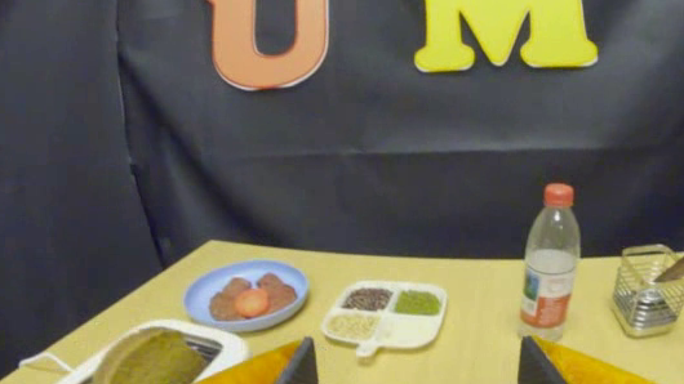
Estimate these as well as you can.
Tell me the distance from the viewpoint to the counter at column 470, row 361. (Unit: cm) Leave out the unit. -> 44.5
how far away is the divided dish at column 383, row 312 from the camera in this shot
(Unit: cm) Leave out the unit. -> 55.9
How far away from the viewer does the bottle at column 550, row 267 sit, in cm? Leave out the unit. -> 41.0
